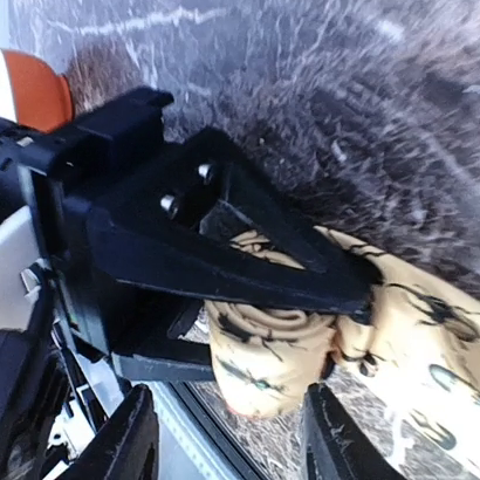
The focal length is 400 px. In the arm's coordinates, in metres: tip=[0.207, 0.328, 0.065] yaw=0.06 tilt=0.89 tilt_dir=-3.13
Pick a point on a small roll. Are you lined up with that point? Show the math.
Small roll: at (268, 369)
Where the gripper would land if lowered straight down: (341, 327)
Gap right in the image ≈ -0.004 m
Gap up in the image ≈ -0.004 m
Image right, in the arm's axes = (cos(yaw), sin(yaw)) = (cos(0.06), sin(0.06)) = (0.998, 0.060)
Image up, in the arm's axes = (-sin(yaw), cos(yaw)) = (-0.060, 0.998)
Move = gap right · image right + gap up · image up = -0.004 · (0.998, 0.060) + (-0.004) · (-0.060, 0.998) = (-0.004, -0.004) m
New position = tip + move = (0.207, 0.328) + (-0.004, -0.004) = (0.203, 0.324) m
Distance to move = √((-0.004)² + (-0.004)²) = 0.006 m
Lined up (within 0.02 m)? 0.006 < 0.02, so yes
